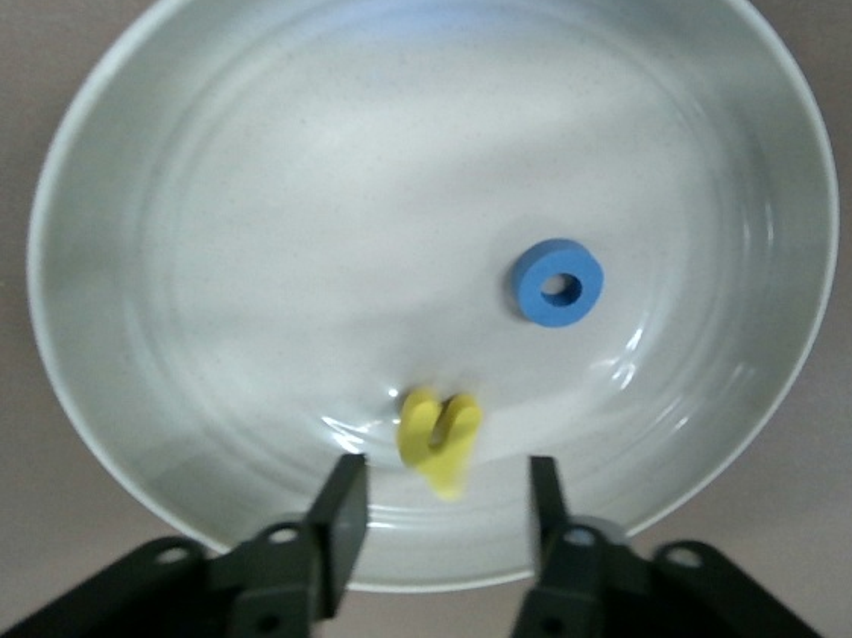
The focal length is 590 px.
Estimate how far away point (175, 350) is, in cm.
15.8
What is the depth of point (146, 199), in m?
0.134
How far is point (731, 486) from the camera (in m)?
0.237
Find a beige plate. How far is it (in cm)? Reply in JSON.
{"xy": [183, 184], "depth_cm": 13.8}
